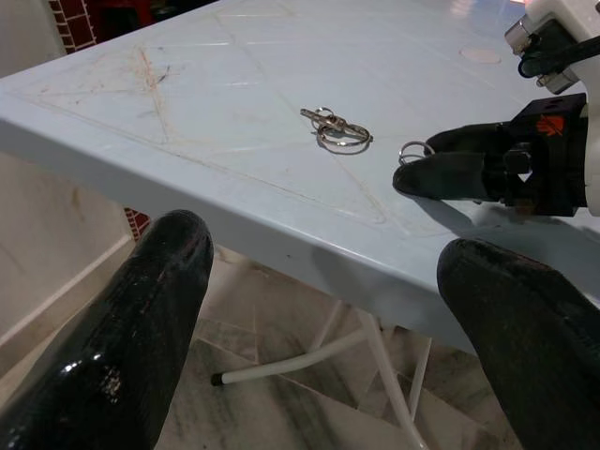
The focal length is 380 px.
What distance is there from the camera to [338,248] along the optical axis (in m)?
0.208

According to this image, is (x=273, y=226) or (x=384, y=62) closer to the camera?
(x=273, y=226)

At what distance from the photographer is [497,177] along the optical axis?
0.197 meters

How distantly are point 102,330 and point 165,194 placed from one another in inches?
7.95

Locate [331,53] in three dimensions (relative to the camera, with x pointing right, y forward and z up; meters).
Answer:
(0.038, 0.426, 0.192)

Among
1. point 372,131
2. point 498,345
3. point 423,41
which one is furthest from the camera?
point 423,41

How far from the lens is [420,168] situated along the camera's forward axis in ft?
0.772

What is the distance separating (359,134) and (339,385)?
724 millimetres

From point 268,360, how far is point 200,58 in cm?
70.3

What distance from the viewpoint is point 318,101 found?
1.103 ft

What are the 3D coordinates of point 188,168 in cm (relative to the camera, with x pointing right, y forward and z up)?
(-7.4, 25.6, 3.7)

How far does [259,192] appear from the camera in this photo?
24.2 cm

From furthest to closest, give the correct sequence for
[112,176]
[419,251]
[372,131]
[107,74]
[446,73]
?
[446,73] → [107,74] → [372,131] → [112,176] → [419,251]

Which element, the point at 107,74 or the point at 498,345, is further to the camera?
the point at 107,74

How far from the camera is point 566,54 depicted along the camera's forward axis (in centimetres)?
15.1

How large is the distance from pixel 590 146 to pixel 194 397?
0.875 m

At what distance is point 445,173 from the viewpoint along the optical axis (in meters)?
0.221

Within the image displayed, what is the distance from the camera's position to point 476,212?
0.787 ft

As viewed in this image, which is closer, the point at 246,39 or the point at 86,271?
the point at 246,39

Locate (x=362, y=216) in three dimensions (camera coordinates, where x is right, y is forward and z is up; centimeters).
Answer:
(3.9, 23.2, 0.4)

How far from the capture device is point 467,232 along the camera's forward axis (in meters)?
0.225

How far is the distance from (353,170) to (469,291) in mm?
186

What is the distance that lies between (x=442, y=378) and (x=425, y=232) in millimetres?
798
